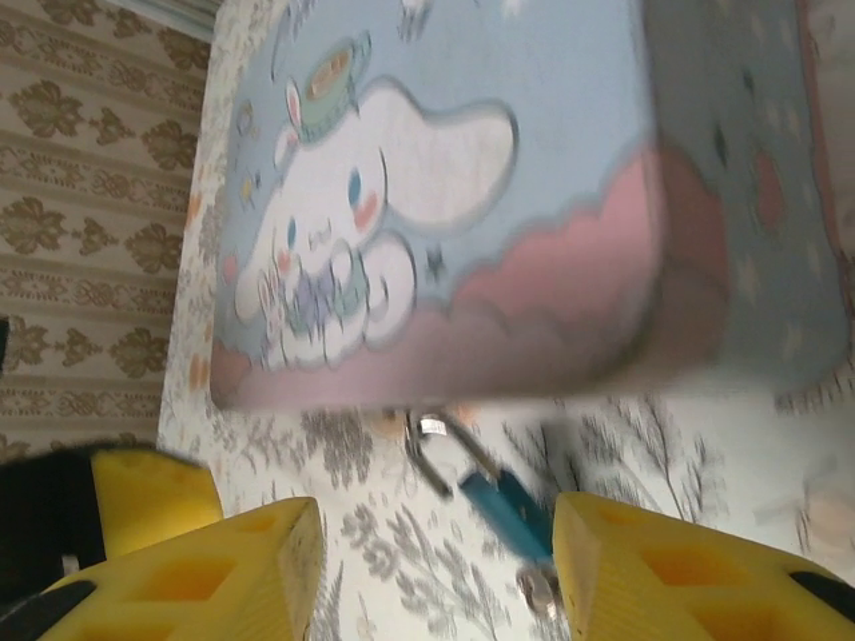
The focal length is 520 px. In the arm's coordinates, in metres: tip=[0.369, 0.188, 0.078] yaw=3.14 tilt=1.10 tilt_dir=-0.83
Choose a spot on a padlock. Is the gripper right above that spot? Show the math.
Padlock: pixel (497, 494)
Spot straight below the gripper: (641, 500)
Offset right in the picture ≈ -0.024 m
Offset up in the picture ≈ 0.002 m
Picture right, in the arm's axes = (cos(yaw), sin(yaw)) = (cos(3.14), sin(3.14)) = (-1.000, 0.002)
Picture up, in the arm's axes = (-sin(yaw), cos(yaw)) = (-0.002, -1.000)
Move = offset right * picture right + offset up * picture up = -0.024 * (-1.000, 0.002) + 0.002 * (-0.002, -1.000) = (0.024, -0.002) m
Target = tip + move = (0.369, 0.188) + (0.024, -0.002) = (0.393, 0.186) m
Distance to move = sqrt(0.024^2 + (-0.002)^2) = 0.024 m
Lined up (within 0.02 m)? 0.024 >= 0.02, so no
